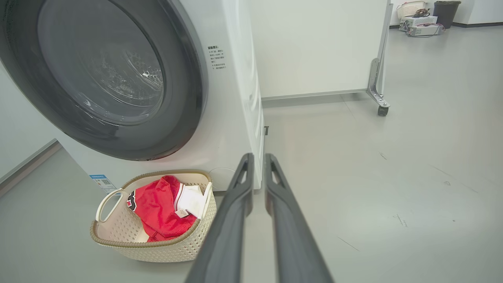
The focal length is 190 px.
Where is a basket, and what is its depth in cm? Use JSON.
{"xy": [118, 232], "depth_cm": 49.9}
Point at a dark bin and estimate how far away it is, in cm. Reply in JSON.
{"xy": [446, 13], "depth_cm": 220.7}
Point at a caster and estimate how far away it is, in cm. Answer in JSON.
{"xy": [383, 109], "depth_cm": 86.6}
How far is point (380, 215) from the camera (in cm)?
51.2
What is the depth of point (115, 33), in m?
0.39
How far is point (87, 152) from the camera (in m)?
0.55
